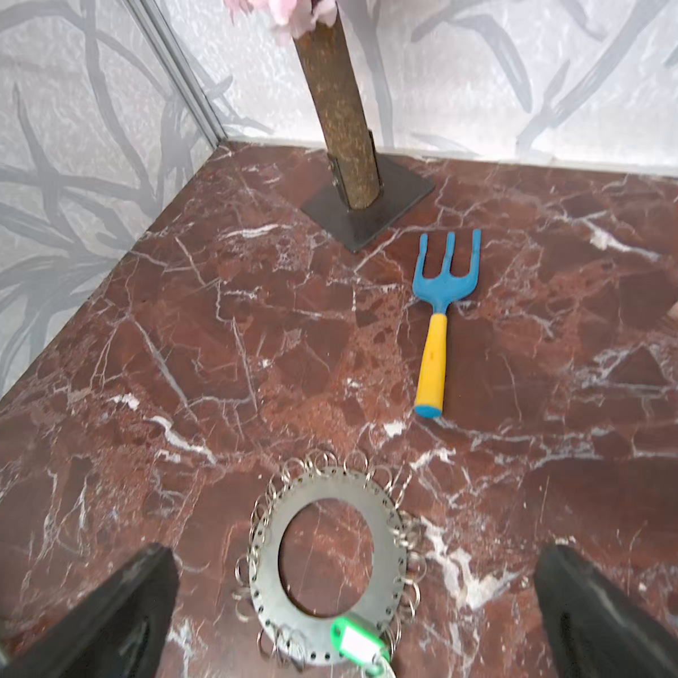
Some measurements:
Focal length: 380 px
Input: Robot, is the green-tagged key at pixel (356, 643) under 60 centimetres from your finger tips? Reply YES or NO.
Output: YES
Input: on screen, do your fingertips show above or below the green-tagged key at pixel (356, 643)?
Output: above
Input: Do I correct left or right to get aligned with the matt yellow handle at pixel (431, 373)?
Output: right
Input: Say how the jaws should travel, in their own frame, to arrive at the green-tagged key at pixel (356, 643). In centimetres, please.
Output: right: 0.1 centimetres; down: 22.7 centimetres; forward: 9.8 centimetres
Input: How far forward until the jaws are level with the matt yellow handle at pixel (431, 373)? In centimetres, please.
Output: 25.1 centimetres
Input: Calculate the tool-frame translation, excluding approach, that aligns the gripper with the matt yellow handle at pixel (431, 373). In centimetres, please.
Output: right: 7.2 centimetres; down: 10.0 centimetres
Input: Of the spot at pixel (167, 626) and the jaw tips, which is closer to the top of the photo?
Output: the jaw tips
